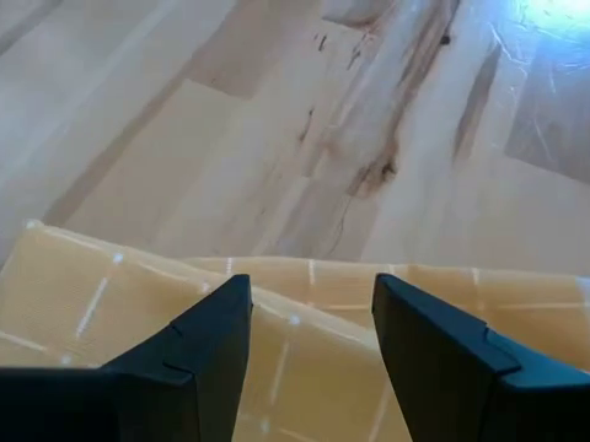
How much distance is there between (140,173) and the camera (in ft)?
0.650

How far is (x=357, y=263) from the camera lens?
0.572 feet

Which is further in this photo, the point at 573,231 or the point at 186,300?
the point at 573,231

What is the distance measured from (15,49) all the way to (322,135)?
204mm

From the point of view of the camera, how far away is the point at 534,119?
0.222m

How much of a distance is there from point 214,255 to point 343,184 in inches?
2.84

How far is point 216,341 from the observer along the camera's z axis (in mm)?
68

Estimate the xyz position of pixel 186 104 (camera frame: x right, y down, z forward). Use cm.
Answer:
(-6.2, -6.5, 22.0)

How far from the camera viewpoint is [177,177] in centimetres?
19.8

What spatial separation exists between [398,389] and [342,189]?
0.398 feet

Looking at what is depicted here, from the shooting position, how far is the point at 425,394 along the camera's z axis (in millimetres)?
76

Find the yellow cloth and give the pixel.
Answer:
(296, 332)

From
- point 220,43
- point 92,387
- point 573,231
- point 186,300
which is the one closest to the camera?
point 92,387

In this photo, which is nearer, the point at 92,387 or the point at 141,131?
the point at 92,387

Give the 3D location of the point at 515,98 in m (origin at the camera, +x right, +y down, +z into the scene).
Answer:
(0.121, -0.067, 0.229)

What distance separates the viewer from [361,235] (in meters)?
0.187

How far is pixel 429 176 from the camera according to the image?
0.667ft

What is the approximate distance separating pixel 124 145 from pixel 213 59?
0.077 metres
